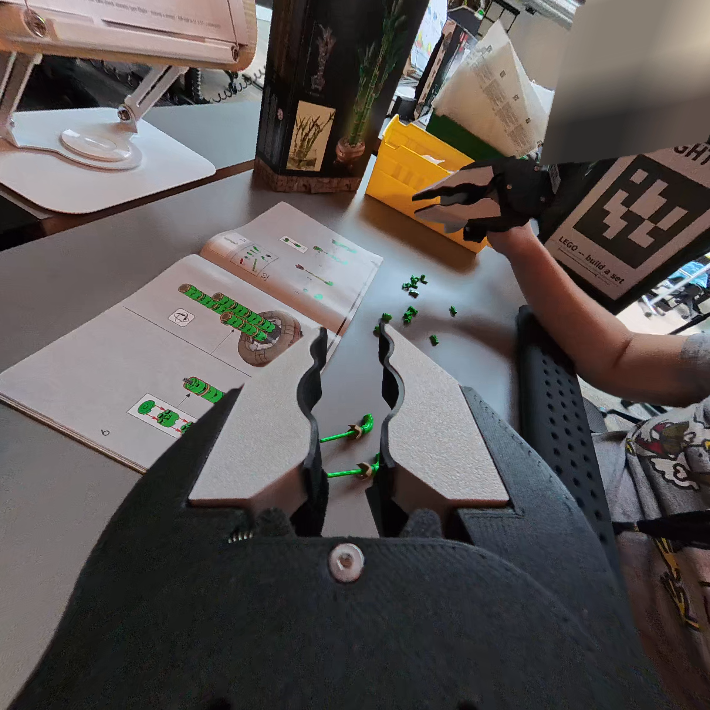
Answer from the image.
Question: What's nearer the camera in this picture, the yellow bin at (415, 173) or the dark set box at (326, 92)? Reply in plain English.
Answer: The dark set box is closest.

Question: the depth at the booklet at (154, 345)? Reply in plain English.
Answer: 240 millimeters or so.

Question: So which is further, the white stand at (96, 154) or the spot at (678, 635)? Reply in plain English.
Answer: The white stand at (96, 154) is deeper.

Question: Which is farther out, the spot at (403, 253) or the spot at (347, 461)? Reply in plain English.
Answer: Looks like the spot at (403, 253).

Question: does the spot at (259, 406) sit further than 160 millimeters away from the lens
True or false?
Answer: false

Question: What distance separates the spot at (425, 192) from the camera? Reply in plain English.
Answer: The depth is 370 millimeters.

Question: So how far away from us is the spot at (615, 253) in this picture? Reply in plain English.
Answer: 622 millimeters, roughly.

